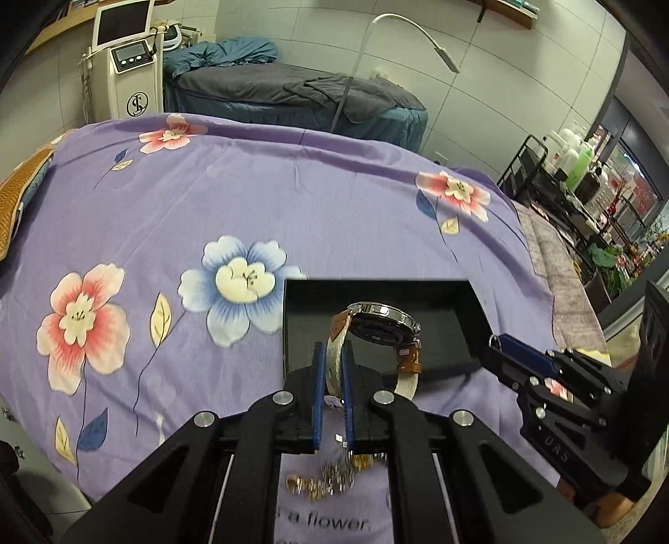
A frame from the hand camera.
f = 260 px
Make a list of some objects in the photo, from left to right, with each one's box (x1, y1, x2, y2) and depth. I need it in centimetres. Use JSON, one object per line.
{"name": "grey blanket", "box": [173, 63, 425, 123], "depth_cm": 78.5}
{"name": "black tray", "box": [283, 280, 491, 388], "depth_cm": 26.4}
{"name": "gold and silver jewelry", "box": [286, 443, 387, 502], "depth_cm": 16.3}

